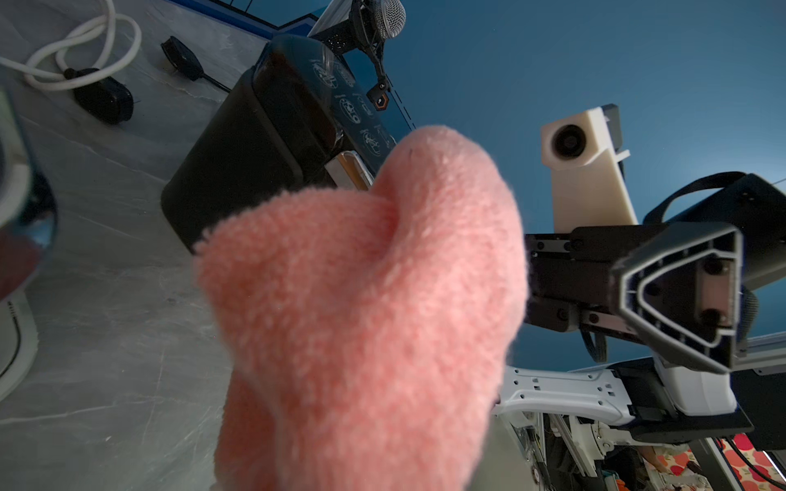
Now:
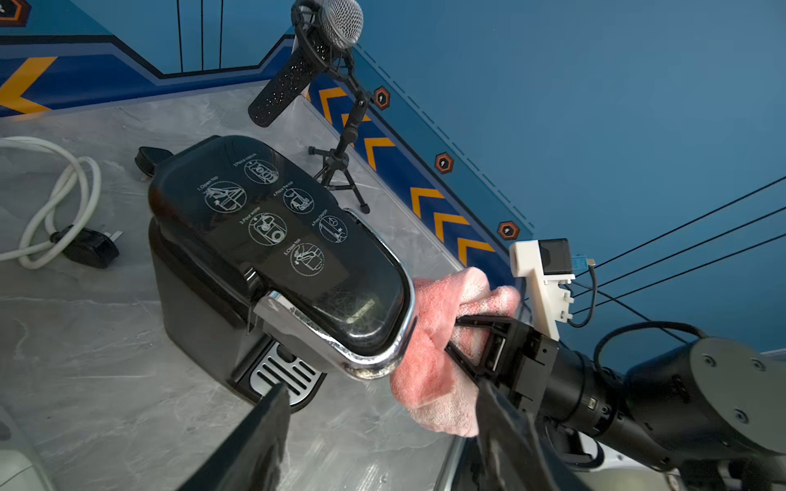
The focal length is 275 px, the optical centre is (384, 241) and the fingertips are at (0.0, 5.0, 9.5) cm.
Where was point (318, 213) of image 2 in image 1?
[377, 123]
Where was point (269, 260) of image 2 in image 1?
[351, 130]
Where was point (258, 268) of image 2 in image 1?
[344, 131]
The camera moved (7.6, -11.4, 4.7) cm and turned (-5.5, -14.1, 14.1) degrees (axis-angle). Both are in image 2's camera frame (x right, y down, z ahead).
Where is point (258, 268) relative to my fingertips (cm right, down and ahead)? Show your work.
Match in image 1: (344, 131)
Lens distortion: small
With the camera's turn undone = (344, 131) rotated by (5.5, 14.1, -14.1) degrees = (382, 107)
Disparity in y = 107 - 268 = -161 px
Pixels from centre = 107 - 241 = -134 px
Depth = (focal length * move down - pixels from centre * move ahead) / disparity = (275 * (-11.4) - (-134) * 4.7) / (-161) = (-3135 - (-629.8)) / (-161) = -2505.2 / (-161) = 15.6 cm
Right of the camera = (x - centre x) * depth / focal length = (258 - 384) * 15.6 / 275 = -7.1 cm
Down from the camera = (y - centre y) * depth / focal length = (268 - 241) * 15.6 / 275 = 1.5 cm
Offset = (right, down, depth) - fingertips = (-7.1, 1.5, 15.6) - (0.0, 5.0, 9.5) = (-7.1, -3.5, 6.1) cm
Would the fingertips close on that exact spot? no
